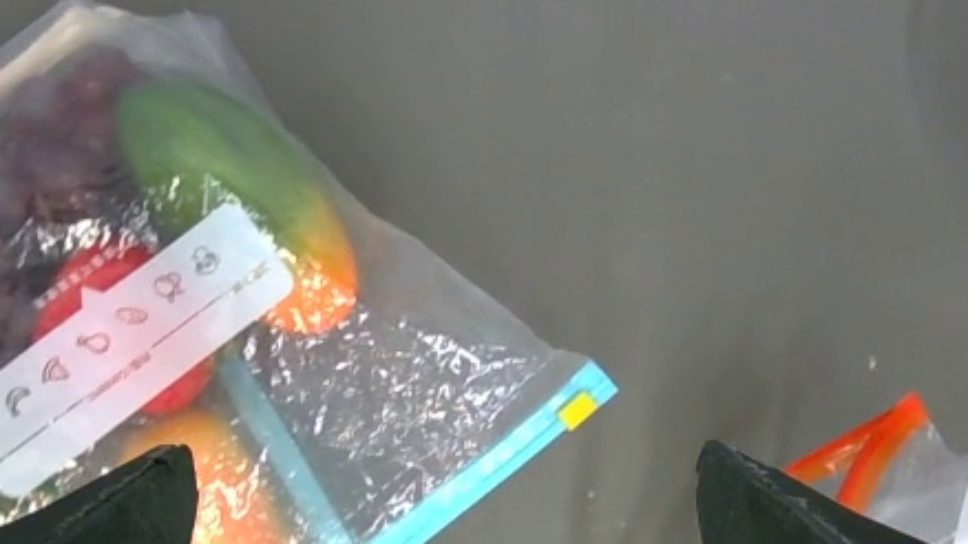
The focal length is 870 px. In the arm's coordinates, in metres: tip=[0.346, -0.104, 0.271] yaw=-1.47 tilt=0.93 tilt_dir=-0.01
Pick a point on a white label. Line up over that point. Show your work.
White label: pixel (140, 330)
Spot straight below the gripper: (383, 425)
Error right in the image ~ -0.087 m
Error up in the image ~ 0.035 m
Image right, in the arm's axes = (cos(yaw), sin(yaw)) = (cos(-1.47), sin(-1.47)) = (0.101, -0.995)
Image up, in the arm's axes = (-sin(yaw), cos(yaw)) = (0.995, 0.101)
Move = error right * image right + error up * image up = -0.087 * (0.101, -0.995) + 0.035 * (0.995, 0.101) = (0.026, 0.090) m
Goal = tip + move = (0.346, -0.104) + (0.026, 0.090) = (0.372, -0.014) m
Distance to move = sqrt(0.026**2 + 0.090**2) = 0.094 m
Lined up to begin with (within 0.02 m)? 0.094 >= 0.02, so no
